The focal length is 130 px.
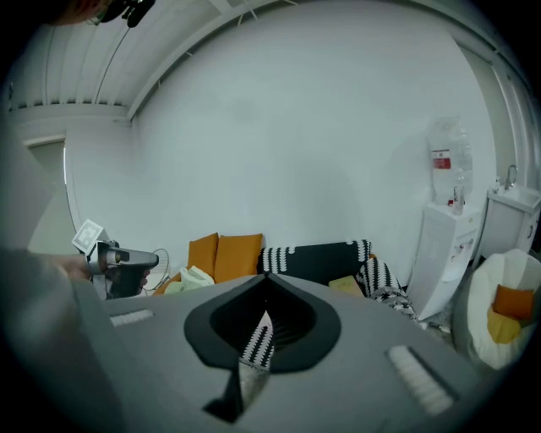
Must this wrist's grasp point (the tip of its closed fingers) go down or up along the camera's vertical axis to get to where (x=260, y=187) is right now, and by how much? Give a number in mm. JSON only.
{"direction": "up", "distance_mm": 259}

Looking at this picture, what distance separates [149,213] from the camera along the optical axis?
66.63 inches

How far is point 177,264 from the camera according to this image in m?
1.607

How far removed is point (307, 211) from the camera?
867mm

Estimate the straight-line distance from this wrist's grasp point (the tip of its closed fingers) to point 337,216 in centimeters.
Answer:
85.3

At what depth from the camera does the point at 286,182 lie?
34.00 inches

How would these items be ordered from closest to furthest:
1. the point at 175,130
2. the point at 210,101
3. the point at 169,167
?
the point at 210,101, the point at 175,130, the point at 169,167

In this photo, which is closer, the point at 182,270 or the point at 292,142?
the point at 292,142

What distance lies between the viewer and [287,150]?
80.2cm

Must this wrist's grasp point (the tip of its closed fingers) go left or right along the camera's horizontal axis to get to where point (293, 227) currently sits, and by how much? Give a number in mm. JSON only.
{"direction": "right", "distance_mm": 206}

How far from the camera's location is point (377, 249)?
0.750 m

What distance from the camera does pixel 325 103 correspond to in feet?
2.054

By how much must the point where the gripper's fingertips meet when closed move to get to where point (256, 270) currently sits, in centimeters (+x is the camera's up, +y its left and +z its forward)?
(-37.7, 7.4, 83.5)

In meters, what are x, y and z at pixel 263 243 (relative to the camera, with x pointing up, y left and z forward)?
(-0.240, 0.032, 1.061)

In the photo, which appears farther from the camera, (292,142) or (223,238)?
(223,238)

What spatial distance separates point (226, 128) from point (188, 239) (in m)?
1.290

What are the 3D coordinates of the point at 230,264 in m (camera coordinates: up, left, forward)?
(-0.401, 0.297, 0.976)

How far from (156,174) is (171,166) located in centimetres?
41.8

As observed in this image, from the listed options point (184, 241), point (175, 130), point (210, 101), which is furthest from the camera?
point (184, 241)

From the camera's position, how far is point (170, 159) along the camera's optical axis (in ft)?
3.988

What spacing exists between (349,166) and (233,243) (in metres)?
1.043

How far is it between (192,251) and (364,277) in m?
1.620

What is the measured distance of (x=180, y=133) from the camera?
1.074m

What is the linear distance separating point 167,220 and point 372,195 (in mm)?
2204

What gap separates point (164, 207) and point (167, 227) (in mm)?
294

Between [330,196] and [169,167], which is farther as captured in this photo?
[169,167]

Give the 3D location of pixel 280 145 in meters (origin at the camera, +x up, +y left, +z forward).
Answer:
(0.472, -0.090, 0.809)
